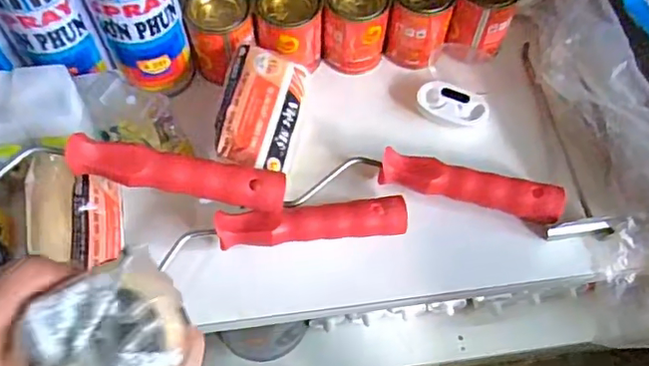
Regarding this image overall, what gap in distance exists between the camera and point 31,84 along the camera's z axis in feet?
1.263

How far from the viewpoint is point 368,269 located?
46.3 centimetres

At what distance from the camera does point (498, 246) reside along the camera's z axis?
0.441 m

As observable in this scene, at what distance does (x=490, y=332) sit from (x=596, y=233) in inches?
11.56

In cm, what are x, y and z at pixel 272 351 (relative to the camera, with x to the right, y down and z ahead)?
(-6.2, 20.3, 65.9)

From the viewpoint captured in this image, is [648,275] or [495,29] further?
[495,29]

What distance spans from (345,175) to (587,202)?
196 mm

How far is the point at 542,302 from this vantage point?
26.92 inches

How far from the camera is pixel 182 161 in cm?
38.7

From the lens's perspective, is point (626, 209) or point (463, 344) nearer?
point (626, 209)

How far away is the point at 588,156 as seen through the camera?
45.2 cm

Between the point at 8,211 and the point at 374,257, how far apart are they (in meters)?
0.293

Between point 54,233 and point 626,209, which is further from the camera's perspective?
point 626,209

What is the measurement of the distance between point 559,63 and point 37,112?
1.356 ft

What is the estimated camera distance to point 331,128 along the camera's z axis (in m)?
0.501

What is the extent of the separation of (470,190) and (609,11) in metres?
0.213

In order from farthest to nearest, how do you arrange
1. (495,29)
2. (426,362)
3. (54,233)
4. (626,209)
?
(426,362) > (495,29) > (626,209) > (54,233)

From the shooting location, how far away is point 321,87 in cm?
52.6

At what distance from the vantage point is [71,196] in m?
0.388

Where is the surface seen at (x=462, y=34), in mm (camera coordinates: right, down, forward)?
(124, -133, 512)

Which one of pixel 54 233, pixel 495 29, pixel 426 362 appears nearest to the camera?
pixel 54 233

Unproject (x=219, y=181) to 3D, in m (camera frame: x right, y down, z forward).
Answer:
(-0.073, -0.001, 0.393)

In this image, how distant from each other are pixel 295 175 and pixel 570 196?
229mm
